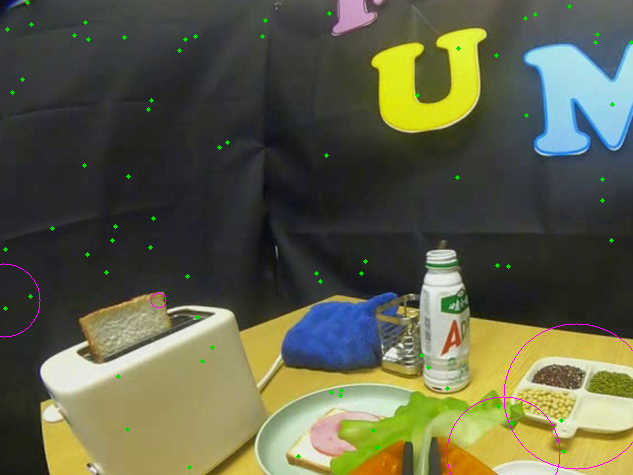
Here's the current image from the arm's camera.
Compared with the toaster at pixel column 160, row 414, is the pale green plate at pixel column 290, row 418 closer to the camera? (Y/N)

N

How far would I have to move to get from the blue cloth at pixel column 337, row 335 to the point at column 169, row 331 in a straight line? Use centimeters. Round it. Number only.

30

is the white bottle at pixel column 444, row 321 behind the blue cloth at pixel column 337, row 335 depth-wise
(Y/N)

N

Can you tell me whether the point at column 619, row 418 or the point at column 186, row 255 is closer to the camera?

point at column 619, row 418

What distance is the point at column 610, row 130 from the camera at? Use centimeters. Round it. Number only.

51

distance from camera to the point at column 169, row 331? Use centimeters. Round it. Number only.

36

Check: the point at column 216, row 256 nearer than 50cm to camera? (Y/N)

N

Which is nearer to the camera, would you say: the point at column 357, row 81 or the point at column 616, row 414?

point at column 616, row 414

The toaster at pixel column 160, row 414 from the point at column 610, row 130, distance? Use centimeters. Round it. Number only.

84

